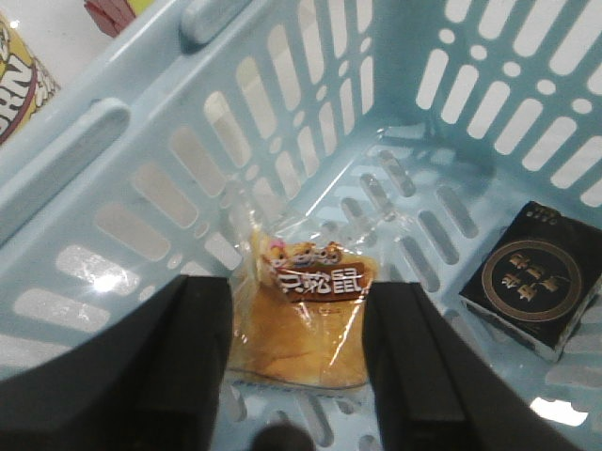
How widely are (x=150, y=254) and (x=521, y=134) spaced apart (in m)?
0.21

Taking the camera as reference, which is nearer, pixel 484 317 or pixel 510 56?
pixel 510 56

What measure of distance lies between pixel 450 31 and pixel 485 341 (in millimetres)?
176

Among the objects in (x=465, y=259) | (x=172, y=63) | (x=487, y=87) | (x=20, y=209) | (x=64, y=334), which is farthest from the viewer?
(x=465, y=259)

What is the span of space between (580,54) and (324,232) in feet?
0.56

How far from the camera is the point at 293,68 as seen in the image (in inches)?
8.32

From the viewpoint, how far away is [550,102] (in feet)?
0.79

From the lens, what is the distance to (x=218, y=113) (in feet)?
0.61

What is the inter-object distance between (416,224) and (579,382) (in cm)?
12.6

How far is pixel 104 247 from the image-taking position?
0.18 meters

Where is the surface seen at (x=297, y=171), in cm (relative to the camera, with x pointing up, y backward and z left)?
(2.0, -27.9, 0.2)

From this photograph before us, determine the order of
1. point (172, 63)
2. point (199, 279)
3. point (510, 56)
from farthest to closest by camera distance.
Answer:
1. point (510, 56)
2. point (172, 63)
3. point (199, 279)

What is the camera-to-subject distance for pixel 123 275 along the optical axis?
197mm

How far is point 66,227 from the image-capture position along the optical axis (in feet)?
0.51

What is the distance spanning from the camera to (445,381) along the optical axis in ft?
0.26

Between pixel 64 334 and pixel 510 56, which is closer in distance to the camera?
pixel 64 334

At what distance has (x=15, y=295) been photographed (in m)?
0.15

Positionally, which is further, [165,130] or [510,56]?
[510,56]

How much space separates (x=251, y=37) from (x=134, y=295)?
125 mm

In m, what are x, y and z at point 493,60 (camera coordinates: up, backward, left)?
(0.076, -0.243, -0.100)

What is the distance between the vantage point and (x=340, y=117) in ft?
0.93

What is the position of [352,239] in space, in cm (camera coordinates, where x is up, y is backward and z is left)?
(-2.3, -30.5, -3.3)

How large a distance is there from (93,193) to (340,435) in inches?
7.75
